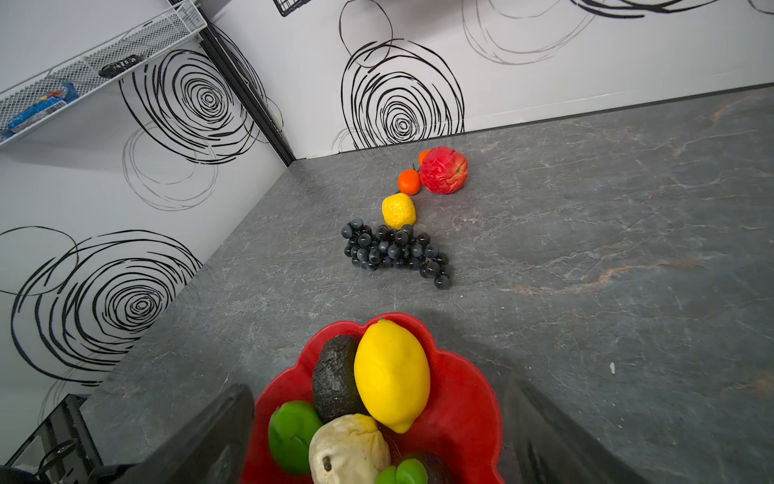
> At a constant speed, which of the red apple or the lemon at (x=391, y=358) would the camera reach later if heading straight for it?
The red apple
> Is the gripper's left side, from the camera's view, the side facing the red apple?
No
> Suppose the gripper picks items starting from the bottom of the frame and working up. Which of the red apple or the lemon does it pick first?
The lemon
